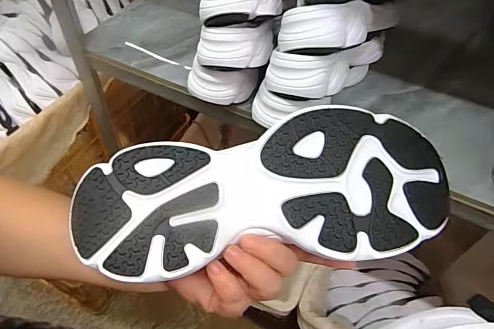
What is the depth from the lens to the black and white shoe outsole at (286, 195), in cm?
26.7
